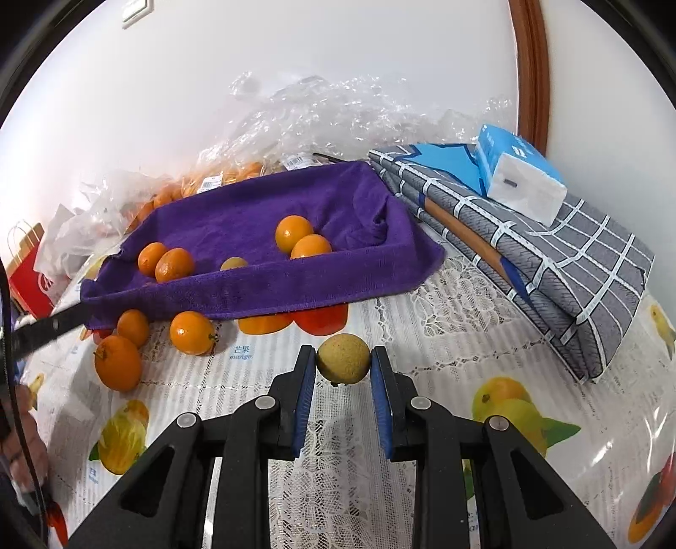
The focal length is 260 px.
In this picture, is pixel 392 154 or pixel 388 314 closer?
pixel 388 314

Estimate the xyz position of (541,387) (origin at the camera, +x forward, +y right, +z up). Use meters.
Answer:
(0.115, 0.120, -0.061)

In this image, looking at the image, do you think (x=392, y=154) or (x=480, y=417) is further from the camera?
(x=392, y=154)

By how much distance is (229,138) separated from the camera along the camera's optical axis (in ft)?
1.316

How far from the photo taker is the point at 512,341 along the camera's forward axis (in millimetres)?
144

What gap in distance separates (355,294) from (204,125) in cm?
47.7

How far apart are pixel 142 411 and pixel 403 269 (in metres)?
0.215

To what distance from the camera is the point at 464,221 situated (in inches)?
7.32

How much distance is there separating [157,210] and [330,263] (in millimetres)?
330

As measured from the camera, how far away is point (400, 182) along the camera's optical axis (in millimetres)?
260

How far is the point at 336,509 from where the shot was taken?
0.287ft

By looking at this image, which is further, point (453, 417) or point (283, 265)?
point (283, 265)

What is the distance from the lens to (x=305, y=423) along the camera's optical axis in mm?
80

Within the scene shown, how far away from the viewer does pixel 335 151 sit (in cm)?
35.9

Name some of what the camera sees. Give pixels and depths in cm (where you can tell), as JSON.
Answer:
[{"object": "purple towel", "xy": [254, 210], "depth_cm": 31.3}, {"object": "folded grey checked cloth", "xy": [549, 261], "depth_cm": 12.8}, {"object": "blue tissue pack", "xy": [520, 172], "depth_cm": 19.3}, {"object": "red paper bag", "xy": [30, 270]}, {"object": "yellow-brown round fruit", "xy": [343, 358], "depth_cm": 10.8}]

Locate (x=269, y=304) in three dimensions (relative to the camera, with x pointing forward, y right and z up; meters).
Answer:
(0.179, -0.052, -0.012)

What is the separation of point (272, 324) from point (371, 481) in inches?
4.85

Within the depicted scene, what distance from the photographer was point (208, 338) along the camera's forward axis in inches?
6.28
